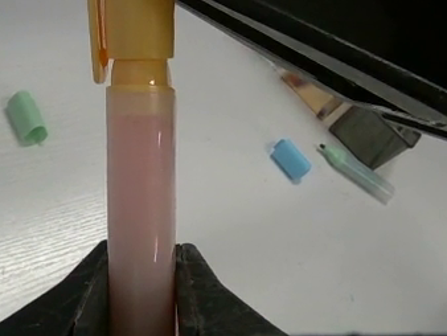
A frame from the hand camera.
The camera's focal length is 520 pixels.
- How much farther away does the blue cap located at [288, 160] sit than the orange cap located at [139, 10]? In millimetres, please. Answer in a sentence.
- Relative to the orange cap located at [139, 10], the blue cap located at [288, 160] is further back by 456 mm.
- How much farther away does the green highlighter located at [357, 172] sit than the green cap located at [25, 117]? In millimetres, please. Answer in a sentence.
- Relative to the green cap located at [25, 117], the green highlighter located at [357, 172] is further back by 197 mm.
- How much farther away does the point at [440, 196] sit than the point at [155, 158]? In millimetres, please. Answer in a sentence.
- Relative to the point at [155, 158], the point at [440, 196] is further back by 576 mm.
